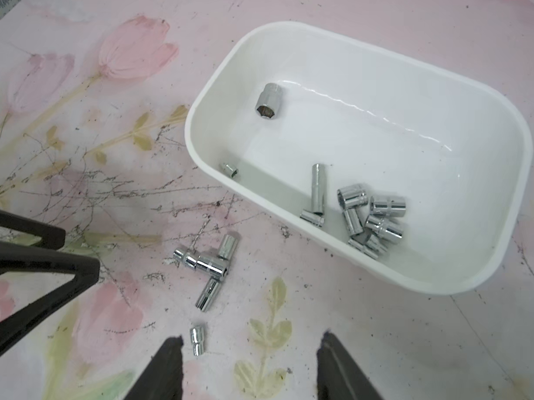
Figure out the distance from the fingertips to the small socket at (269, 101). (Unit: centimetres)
Approx. 24.6 cm.
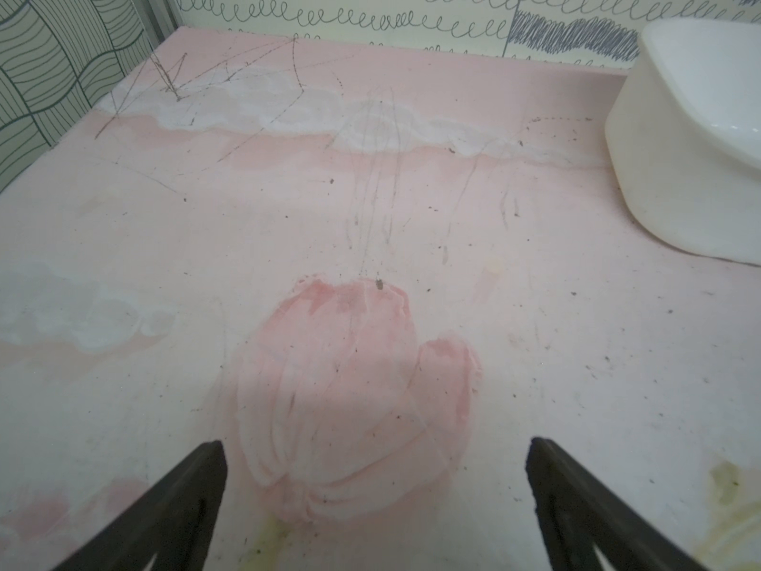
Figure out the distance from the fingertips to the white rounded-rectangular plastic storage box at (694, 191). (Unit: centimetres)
Approx. 19.9 cm.
